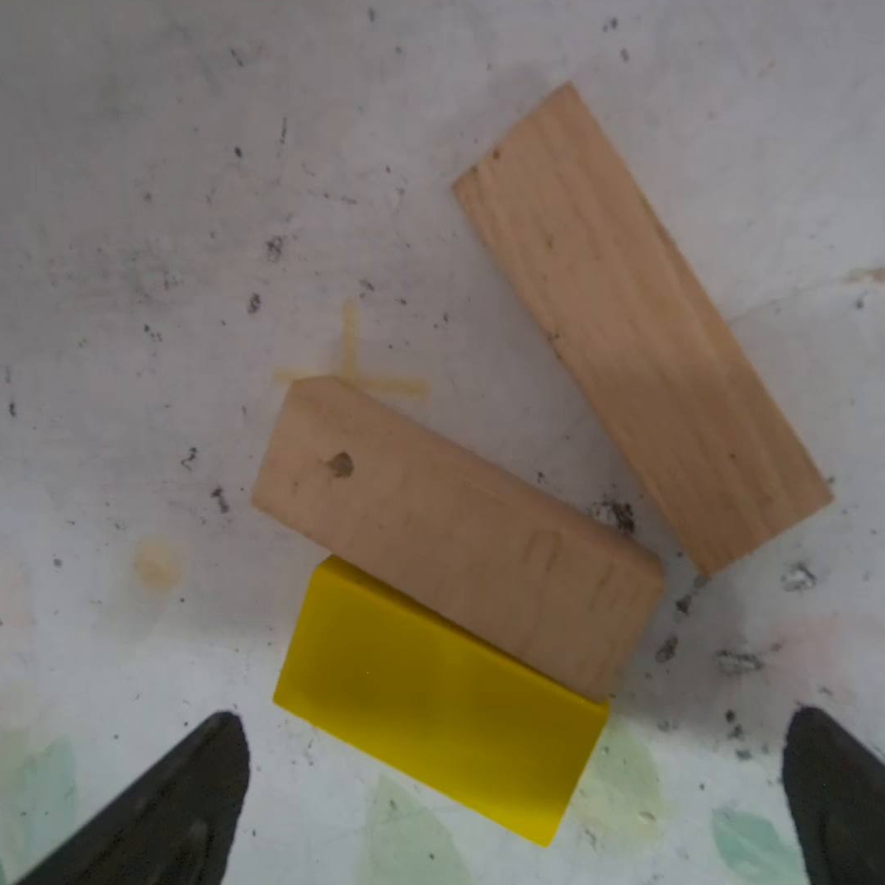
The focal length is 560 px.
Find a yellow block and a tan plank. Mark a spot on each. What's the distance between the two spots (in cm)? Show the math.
Yellow block: at (393, 680), depth ≈ 10.7 cm
Tan plank: at (541, 580), depth ≈ 10.0 cm
Difference in the image plane ≈ 3.4 cm
Depth difference = 10.7 − 10.0 = 0.7 cm
Straight-line distance = √(difference in the image plane² + depth difference²) = √(3.4² + 0.7²) = 3.5 cm
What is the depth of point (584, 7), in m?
0.10
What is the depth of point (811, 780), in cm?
8.9
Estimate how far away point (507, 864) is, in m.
0.12
